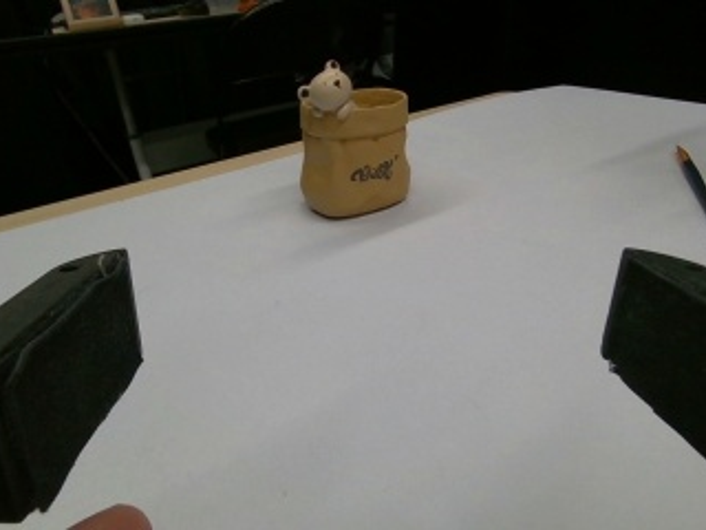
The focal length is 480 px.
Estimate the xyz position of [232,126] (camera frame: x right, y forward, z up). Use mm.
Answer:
(-368, 1451, 421)

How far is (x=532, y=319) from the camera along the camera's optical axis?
0.242 meters

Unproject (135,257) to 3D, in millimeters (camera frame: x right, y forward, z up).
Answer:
(-150, 324, 5)

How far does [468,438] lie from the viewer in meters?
0.184

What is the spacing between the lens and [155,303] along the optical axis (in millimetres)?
274

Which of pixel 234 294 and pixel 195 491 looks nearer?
pixel 195 491

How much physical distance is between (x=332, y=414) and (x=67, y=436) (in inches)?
5.43

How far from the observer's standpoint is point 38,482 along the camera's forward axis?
6.2 cm

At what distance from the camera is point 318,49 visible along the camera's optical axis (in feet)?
3.856

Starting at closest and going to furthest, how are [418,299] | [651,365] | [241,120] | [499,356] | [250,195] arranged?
[651,365] < [499,356] < [418,299] < [250,195] < [241,120]

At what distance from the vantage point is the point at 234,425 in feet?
0.638

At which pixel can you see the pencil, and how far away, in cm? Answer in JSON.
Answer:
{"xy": [700, 186], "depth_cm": 34.9}

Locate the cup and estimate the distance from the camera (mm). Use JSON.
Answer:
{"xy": [356, 155], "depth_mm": 330}

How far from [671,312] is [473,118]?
0.516 meters

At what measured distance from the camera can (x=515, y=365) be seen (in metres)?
0.216

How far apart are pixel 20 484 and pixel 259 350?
0.571 feet

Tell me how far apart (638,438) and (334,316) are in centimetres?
14.2

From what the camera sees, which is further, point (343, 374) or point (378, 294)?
point (378, 294)

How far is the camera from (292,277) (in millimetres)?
289
